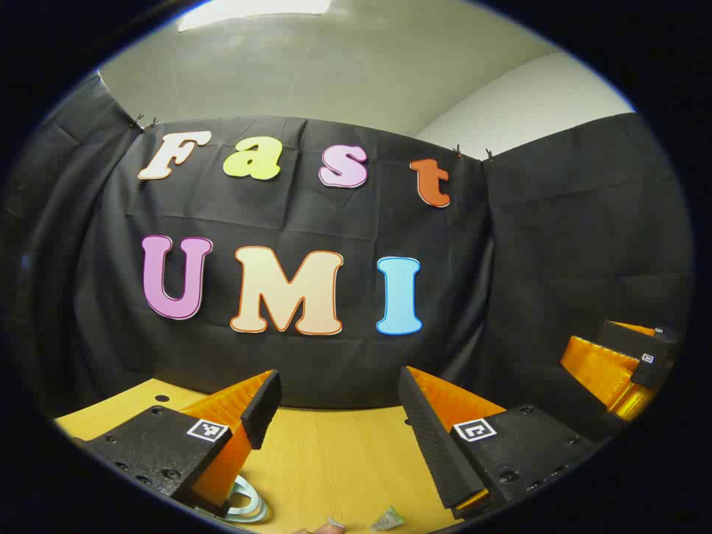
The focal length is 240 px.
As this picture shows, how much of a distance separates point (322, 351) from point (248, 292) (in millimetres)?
304

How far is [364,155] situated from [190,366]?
1034 mm

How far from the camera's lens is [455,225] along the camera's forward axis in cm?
77.3

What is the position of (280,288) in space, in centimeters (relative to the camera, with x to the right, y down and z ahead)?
(-21.9, 7.0, 66.4)

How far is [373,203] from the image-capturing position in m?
0.73

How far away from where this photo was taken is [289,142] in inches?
26.81

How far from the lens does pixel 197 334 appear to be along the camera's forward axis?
24.28 inches

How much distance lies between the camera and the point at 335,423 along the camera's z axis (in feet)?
2.01

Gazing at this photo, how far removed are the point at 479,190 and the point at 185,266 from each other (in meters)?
1.10

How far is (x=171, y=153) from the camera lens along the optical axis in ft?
1.97

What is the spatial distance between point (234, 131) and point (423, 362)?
1.15 metres

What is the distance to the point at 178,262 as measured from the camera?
2.015 feet

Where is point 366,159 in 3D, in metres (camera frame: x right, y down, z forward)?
(0.039, -0.417, 0.738)

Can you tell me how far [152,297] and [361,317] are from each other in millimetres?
713

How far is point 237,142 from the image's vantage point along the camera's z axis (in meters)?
0.66

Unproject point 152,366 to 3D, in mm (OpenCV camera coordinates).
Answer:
(-756, 427, 563)

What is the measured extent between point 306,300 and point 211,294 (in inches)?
11.96

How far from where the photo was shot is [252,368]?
25.22 inches
